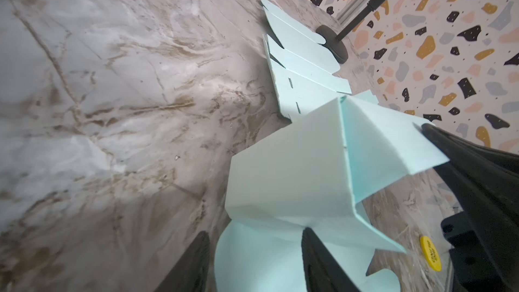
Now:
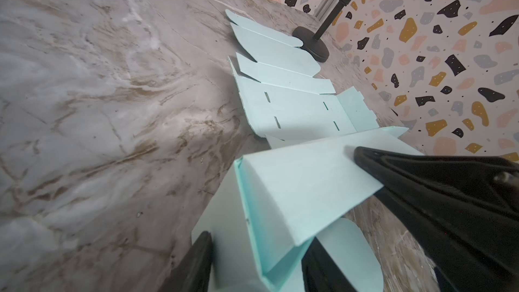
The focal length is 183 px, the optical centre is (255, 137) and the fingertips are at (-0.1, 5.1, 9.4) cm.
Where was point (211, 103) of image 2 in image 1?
[241, 76]
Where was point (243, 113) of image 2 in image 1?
[270, 91]
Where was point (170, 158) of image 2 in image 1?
[205, 116]
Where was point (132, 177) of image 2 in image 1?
[172, 124]
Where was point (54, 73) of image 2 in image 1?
[109, 16]
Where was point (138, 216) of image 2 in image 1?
[176, 159]
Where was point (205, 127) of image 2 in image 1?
[235, 96]
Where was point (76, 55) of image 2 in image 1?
[127, 4]
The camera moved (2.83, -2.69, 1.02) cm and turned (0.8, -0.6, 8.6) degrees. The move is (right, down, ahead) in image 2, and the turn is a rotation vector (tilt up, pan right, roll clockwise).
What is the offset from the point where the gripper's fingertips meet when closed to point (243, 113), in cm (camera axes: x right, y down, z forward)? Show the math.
Same point in image 1: (270, 91)
Lens distortion: small
Without the rotation = (270, 91) rotated by (-0.8, 0.6, -8.6) degrees = (265, 92)
Parallax in x = 265 - 243 = 22 px
Pixels from centre = 265 - 255 = 10 px
Depth = (focal length * move right - pixels from centre * move ahead) / parallax = (183 * 2.83 - 10 * 1.02) / 22 = (517.89 - 10.2) / 22 = 507.69 / 22 = 23.1 cm
Right of the camera: about -1.5 cm
Down from the camera: about -2.8 cm
From the fingertips = (right, down, depth) - fingertips = (-1.5, -2.8, 23.1) - (-0.1, 5.1, 9.4) = (-1.4, -7.9, 13.7) cm
Between the fingers? no
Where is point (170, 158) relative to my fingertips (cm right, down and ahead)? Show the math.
Same point in image 1: (205, 116)
Lens distortion: small
Without the rotation = (205, 116) rotated by (-0.8, 0.6, -8.6) degrees = (205, 126)
Parallax in x = 205 - 170 = 35 px
Pixels from centre = 205 - 255 = -50 px
Depth = (focal length * move right - pixels from centre * move ahead) / parallax = (183 * 2.83 - (-50) * 1.02) / 35 = (517.89 - (-51)) / 35 = 568.89 / 35 = 16.3 cm
Right of the camera = (x - centre x) * depth / focal length = (170 - 255) * 16.3 / 183 = -7.6 cm
Down from the camera = (y - centre y) * depth / focal length = (158 - 137) * 16.3 / 183 = 1.9 cm
From the fingertips = (right, down, depth) - fingertips = (-7.6, 1.9, 16.3) - (-0.1, 5.1, 9.4) = (-7.5, -3.2, 6.9) cm
Between the fingers? no
